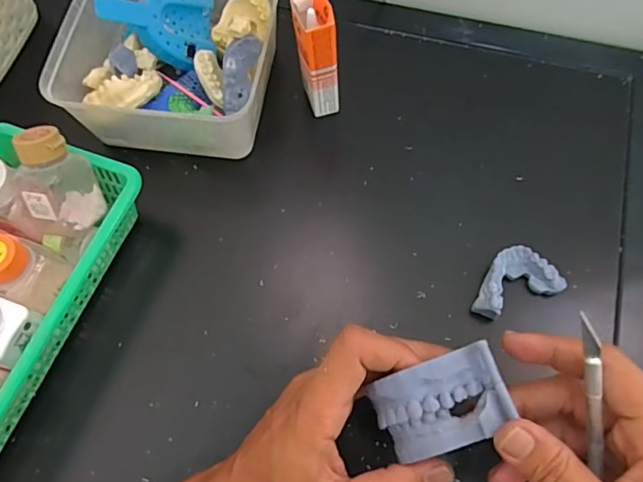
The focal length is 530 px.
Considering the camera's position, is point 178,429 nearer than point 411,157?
Yes

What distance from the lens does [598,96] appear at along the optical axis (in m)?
0.465

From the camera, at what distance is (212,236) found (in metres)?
0.426

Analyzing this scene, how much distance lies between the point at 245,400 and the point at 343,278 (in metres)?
0.114

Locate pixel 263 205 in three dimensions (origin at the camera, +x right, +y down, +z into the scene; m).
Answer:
(-0.048, -0.029, 0.435)

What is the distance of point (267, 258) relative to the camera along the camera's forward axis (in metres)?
0.413

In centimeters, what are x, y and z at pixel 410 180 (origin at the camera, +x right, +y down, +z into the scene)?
(7.4, -5.0, 43.7)

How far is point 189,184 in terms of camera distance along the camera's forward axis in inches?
17.58

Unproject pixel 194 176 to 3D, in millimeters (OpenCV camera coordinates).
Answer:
(-107, -54, 449)

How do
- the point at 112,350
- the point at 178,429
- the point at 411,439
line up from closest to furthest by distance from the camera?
the point at 411,439, the point at 178,429, the point at 112,350

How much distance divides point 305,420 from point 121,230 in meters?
0.223

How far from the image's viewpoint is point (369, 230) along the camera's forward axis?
419mm

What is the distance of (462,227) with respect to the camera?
415 mm

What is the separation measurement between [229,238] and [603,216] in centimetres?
30.2

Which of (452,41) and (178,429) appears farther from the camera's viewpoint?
(452,41)

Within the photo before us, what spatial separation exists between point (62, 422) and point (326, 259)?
0.231 m

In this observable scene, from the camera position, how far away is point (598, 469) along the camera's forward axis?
26.3 cm

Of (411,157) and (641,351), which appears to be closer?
(641,351)

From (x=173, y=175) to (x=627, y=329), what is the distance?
37.7 cm

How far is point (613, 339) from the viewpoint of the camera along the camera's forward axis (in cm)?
37.7

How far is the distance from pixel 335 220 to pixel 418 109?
131 mm

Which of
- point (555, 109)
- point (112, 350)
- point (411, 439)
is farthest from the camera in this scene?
point (555, 109)

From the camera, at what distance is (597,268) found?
0.399m
